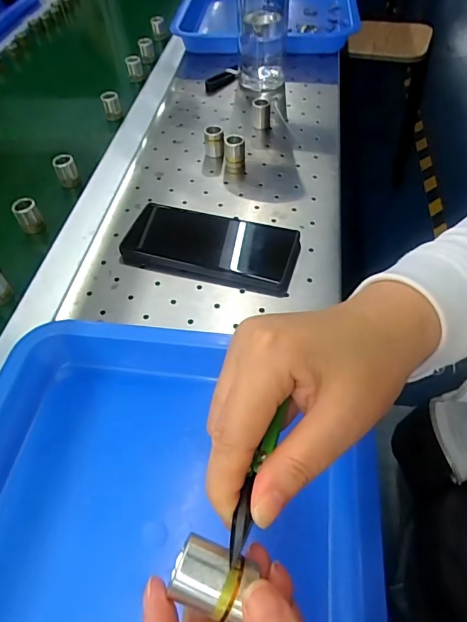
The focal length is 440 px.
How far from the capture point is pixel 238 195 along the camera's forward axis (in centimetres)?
47.5

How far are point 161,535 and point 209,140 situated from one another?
40.5 cm

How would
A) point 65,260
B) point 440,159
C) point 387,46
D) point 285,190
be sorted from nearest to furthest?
point 65,260, point 285,190, point 387,46, point 440,159

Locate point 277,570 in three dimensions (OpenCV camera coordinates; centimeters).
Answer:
(1.8, 10.5, 17.9)

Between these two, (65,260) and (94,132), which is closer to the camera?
(65,260)

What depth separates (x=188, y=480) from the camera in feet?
0.929

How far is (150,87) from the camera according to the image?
0.638 m

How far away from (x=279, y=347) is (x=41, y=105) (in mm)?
599

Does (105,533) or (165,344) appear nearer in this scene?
(105,533)

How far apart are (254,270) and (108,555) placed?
0.242m

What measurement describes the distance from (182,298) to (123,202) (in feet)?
0.502

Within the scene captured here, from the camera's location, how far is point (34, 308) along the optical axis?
0.395 meters

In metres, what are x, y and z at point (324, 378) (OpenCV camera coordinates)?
(0.037, 0.028, 0.180)

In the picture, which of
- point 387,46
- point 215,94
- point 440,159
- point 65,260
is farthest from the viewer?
point 440,159

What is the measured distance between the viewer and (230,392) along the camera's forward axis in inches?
7.37

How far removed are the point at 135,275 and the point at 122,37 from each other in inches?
46.12

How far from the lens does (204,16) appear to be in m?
0.873

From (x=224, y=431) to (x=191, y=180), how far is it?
376 millimetres

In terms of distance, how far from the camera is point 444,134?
1.797m

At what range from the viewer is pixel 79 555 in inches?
10.53

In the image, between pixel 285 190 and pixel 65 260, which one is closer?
pixel 65 260

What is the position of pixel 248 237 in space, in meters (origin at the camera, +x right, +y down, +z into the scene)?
(0.014, -0.069, 0.410)

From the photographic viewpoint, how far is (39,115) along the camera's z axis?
0.592 m
